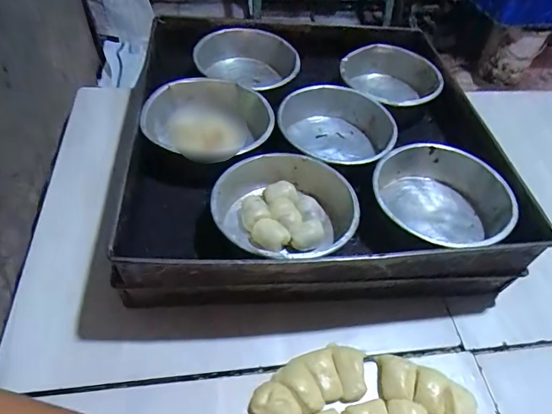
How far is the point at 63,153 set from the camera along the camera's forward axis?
1.958 ft

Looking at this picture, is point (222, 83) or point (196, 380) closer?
point (196, 380)

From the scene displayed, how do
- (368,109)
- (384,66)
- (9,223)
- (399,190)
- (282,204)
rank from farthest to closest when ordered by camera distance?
(9,223)
(384,66)
(368,109)
(399,190)
(282,204)

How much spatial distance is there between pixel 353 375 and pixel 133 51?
1757 mm

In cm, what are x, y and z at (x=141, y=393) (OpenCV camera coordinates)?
(-13.4, 18.7, 41.0)

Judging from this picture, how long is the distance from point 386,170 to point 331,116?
126 millimetres

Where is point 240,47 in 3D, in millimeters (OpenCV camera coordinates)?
(-57, -262, 669)

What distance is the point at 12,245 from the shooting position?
3.564 feet

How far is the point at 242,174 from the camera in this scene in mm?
484

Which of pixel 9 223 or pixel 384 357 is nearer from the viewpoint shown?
pixel 384 357

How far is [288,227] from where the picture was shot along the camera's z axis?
0.450 m

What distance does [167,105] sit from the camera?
1.807 feet

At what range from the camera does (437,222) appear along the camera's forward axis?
0.500 meters

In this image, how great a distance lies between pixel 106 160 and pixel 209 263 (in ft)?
1.014

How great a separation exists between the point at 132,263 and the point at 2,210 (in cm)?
91.5

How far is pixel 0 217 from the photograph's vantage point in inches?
41.61

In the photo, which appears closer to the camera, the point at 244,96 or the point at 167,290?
the point at 167,290

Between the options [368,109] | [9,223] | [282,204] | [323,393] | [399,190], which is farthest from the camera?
[9,223]

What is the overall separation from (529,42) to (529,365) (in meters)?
2.395

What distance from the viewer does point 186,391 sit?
41.5 centimetres

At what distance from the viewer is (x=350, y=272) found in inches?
16.27

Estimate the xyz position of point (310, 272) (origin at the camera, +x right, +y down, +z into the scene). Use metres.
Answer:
(0.035, 0.065, 0.403)

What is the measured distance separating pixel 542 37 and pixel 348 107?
2.252 meters
